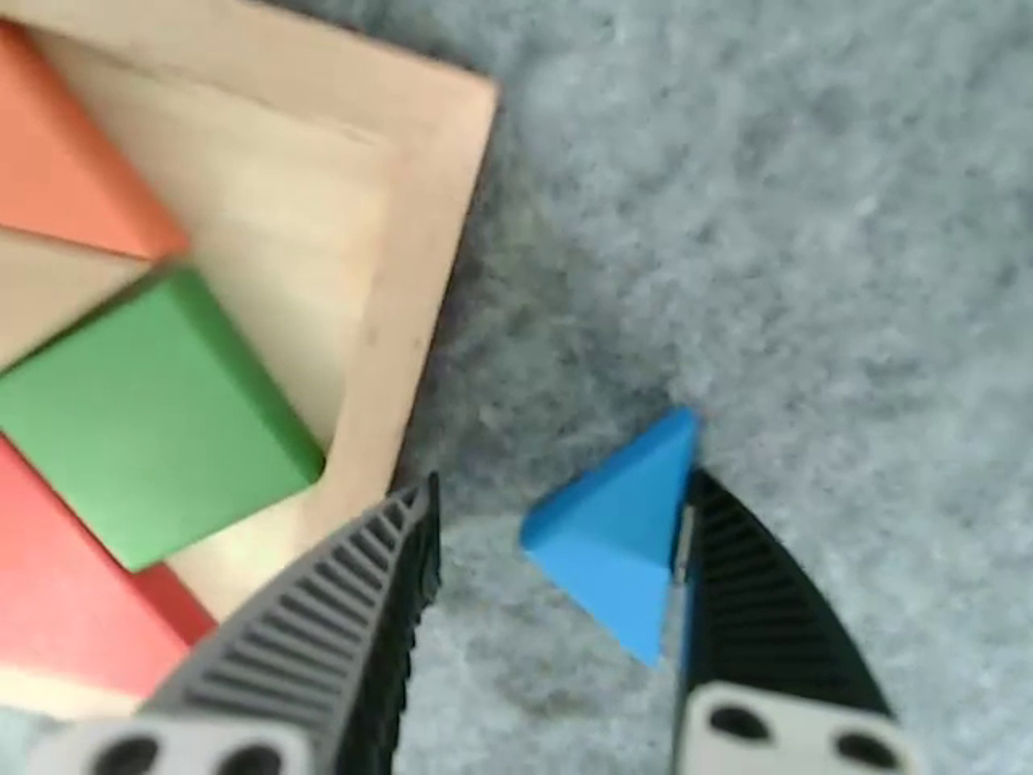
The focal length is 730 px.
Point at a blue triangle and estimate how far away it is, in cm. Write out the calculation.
Pixel: (614, 525)
Opposite edges: (530, 513), (675, 537)
Span in pixels = √((675 − 530)² + (537 − 513)²) = 147 px
Real span ≈ 2.3 cm
Distance from the camera = focal length × real span / span in pixels = 730 × 2.3 / 147 = 11.4 cm
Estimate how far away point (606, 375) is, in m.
0.109
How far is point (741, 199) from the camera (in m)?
0.098
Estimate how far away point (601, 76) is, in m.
0.091
